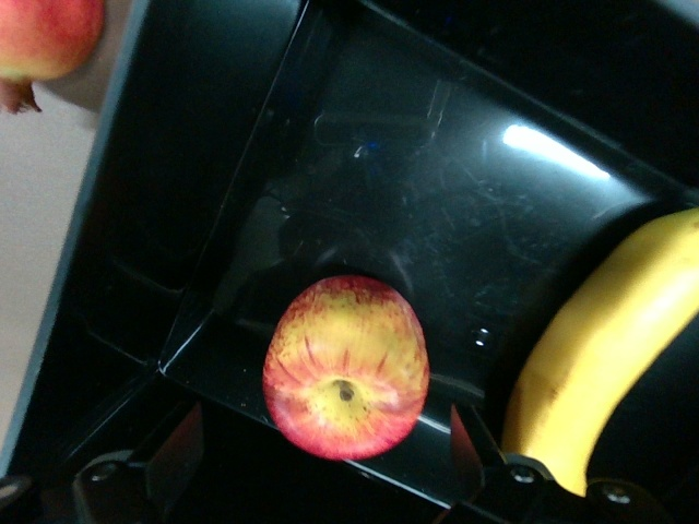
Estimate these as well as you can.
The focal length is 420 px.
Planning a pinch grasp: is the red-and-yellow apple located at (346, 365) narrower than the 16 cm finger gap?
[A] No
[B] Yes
B
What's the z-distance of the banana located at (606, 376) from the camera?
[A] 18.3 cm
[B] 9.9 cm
A
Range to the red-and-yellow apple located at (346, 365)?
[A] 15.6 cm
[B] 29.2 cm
A
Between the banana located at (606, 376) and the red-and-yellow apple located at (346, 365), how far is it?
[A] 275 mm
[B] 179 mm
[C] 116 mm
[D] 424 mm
C
